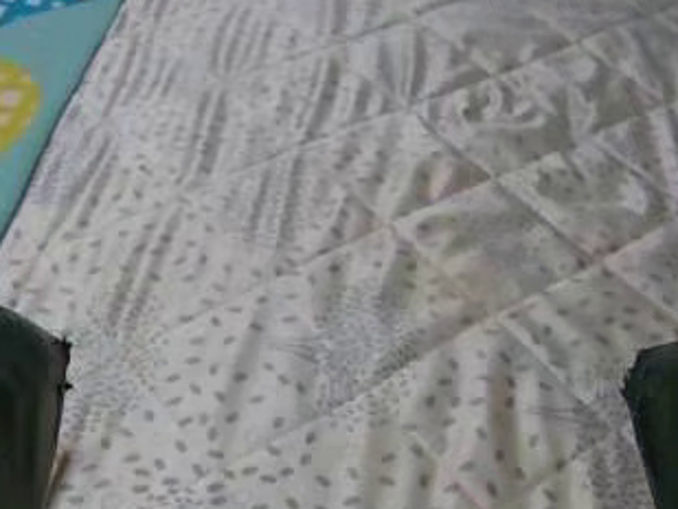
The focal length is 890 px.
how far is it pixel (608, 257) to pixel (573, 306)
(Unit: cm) 5
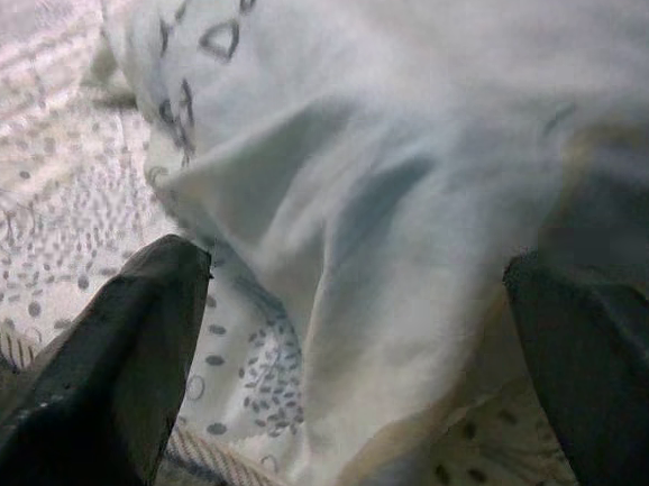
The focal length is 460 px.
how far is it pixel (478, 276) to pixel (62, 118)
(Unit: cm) 32
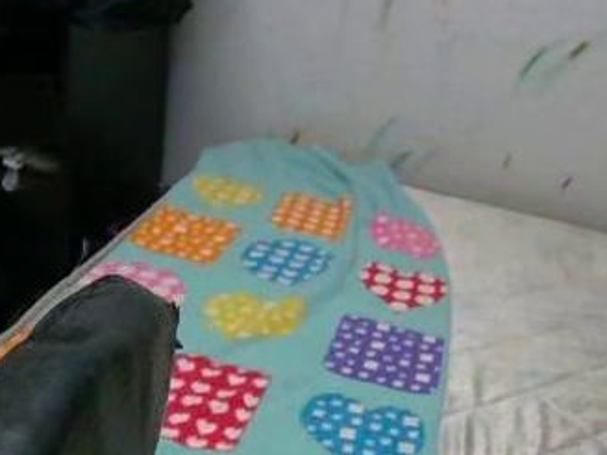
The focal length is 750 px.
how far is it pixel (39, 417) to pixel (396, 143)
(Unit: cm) 135
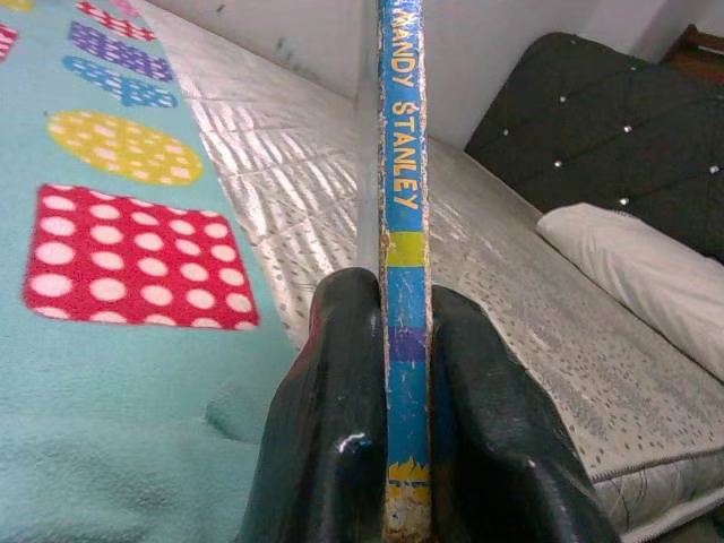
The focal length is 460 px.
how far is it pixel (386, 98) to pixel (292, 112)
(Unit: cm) 87
